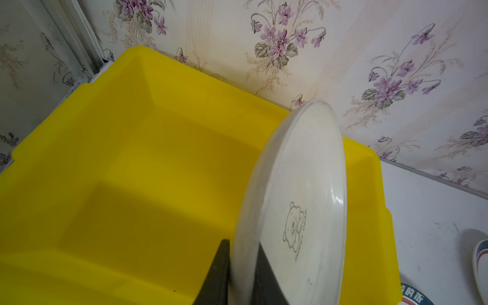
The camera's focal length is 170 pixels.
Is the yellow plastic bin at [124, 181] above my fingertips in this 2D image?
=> Yes.
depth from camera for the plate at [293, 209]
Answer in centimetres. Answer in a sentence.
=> In camera coordinates, the plate at [293, 209] has a depth of 13.3 centimetres.
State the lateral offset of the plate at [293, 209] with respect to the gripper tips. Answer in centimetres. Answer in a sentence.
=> In the left-right direction, the plate at [293, 209] is displaced from the claw by 4.3 centimetres to the right.
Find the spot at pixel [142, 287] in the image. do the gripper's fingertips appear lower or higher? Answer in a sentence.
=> The gripper's fingertips are higher in the image.
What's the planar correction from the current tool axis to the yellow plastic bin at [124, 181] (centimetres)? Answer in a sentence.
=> To line the gripper up with the yellow plastic bin at [124, 181] in its own frame, it should move 15.6 centimetres to the left and 5.2 centimetres down.
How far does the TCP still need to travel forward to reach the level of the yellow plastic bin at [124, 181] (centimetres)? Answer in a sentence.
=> Along the tool axis, the yellow plastic bin at [124, 181] sits beyond the tool tip by 13.1 centimetres.
